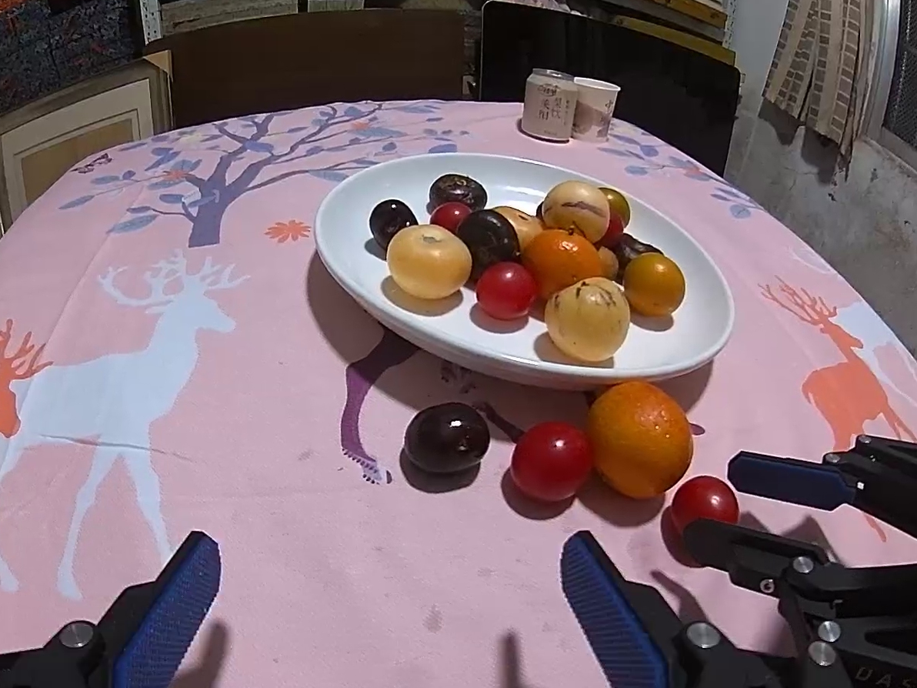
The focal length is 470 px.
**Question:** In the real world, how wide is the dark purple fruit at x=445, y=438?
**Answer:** 3.2 cm

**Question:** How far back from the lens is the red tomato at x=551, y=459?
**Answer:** 16.3 cm

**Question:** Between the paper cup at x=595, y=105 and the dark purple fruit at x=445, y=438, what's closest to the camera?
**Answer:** the dark purple fruit

